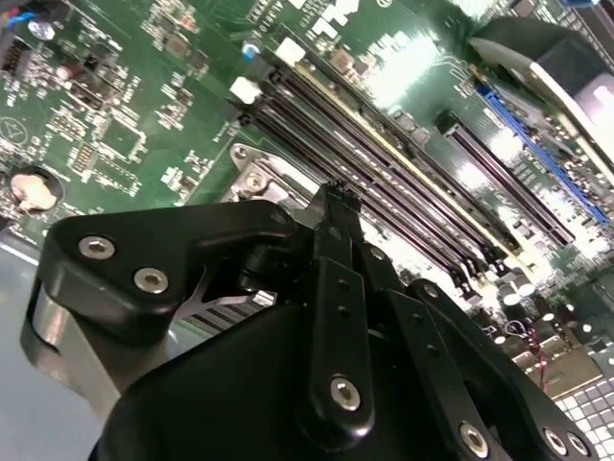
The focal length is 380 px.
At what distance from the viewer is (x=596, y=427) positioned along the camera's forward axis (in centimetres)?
18.9

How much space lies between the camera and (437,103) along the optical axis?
0.155 meters

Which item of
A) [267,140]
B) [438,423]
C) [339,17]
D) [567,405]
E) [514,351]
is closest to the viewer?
[438,423]

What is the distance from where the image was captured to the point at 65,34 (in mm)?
146

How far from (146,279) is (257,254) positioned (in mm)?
39

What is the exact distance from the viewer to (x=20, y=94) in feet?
0.523

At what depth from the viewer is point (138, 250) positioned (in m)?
0.077

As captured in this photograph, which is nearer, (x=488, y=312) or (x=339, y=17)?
(x=339, y=17)

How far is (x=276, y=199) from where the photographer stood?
0.174m

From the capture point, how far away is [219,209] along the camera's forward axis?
10.2cm

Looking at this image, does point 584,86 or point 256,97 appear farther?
point 256,97

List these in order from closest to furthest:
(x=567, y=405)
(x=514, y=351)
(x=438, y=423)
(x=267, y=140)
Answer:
(x=438, y=423) → (x=267, y=140) → (x=567, y=405) → (x=514, y=351)

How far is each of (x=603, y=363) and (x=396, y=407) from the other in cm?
19.1

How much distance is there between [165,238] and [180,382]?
0.111 feet

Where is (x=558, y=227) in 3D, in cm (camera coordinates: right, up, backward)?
(11.8, 0.1, -17.5)

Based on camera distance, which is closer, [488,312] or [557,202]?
[557,202]

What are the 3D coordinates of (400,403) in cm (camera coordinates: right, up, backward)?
(1.9, -3.4, -7.4)

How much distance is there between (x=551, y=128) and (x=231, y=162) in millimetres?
124

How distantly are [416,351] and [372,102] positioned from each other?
0.357ft

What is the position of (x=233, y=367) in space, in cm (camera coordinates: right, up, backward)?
(-1.3, -2.5, -6.7)

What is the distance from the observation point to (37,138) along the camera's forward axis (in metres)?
0.170

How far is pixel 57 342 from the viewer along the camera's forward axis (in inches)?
2.94

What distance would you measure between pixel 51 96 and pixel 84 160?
30 mm
